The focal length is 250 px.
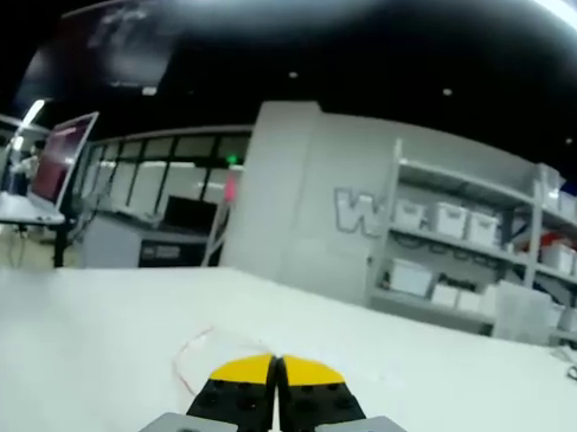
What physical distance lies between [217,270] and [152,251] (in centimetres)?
142.3

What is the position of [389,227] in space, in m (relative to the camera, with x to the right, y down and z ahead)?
(0.839, 0.085, 1.986)

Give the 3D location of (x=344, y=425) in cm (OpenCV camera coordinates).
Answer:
(1.7, 5.5, 4.9)

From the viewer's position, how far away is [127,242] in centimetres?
189.6

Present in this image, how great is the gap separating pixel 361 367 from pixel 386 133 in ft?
9.290

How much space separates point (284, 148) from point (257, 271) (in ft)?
4.649

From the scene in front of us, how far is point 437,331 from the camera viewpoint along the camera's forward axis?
728 mm

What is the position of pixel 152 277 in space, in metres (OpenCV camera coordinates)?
(-0.378, 0.167, 0.615)

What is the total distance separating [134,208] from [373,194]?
14.008 feet

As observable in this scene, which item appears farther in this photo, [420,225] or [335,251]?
[335,251]

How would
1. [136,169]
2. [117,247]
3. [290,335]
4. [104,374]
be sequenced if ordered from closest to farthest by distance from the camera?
[104,374]
[290,335]
[117,247]
[136,169]

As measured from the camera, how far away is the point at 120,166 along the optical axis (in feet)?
15.091

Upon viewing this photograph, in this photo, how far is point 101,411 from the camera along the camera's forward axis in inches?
5.13

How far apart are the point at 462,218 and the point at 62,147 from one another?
2.380m

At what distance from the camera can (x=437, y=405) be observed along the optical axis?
264 mm

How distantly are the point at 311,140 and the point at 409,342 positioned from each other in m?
2.576

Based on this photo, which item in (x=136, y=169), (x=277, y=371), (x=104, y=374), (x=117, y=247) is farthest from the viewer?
(x=136, y=169)

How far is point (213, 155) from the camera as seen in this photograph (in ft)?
12.922

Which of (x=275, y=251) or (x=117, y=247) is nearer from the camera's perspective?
(x=117, y=247)

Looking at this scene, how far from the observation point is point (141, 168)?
14.490ft

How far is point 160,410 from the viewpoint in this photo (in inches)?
6.77

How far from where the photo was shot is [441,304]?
1805 millimetres

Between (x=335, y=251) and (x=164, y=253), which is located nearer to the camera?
(x=164, y=253)
